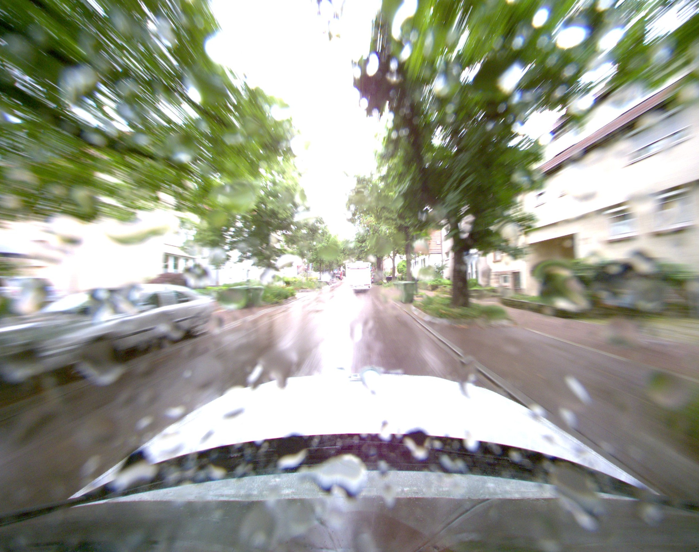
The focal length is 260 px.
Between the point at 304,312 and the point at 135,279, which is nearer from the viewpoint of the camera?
the point at 304,312

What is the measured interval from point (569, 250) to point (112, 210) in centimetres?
2060

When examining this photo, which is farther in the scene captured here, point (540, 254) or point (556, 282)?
point (540, 254)

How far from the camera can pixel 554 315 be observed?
8476mm

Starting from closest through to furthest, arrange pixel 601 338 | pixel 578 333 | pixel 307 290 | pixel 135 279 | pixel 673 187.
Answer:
pixel 601 338
pixel 578 333
pixel 673 187
pixel 135 279
pixel 307 290

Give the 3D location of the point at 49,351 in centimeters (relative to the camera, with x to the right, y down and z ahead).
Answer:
(-436, 109, 374)

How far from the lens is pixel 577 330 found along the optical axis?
6470 millimetres

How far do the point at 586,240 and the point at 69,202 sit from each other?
18.2 meters

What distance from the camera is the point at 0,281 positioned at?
6652 millimetres

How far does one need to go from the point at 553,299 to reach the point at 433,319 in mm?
4877

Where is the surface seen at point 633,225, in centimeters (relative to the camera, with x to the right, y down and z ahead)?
(1057, -183, 992)

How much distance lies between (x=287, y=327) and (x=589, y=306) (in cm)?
924

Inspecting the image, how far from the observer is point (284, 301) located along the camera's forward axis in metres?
15.3

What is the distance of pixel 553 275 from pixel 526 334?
14.9 ft

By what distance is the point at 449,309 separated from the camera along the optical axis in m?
7.95

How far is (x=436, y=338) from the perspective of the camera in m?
6.27

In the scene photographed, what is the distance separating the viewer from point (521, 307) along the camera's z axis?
1026cm

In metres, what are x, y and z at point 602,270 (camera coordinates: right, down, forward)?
(5.26, -0.09, 5.55)

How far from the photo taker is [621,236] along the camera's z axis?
34.1ft

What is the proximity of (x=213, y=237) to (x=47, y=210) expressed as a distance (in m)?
7.93

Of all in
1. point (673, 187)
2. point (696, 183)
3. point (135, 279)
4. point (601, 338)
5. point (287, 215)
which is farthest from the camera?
point (135, 279)

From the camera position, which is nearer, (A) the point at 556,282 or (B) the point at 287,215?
(A) the point at 556,282

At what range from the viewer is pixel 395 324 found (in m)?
7.95
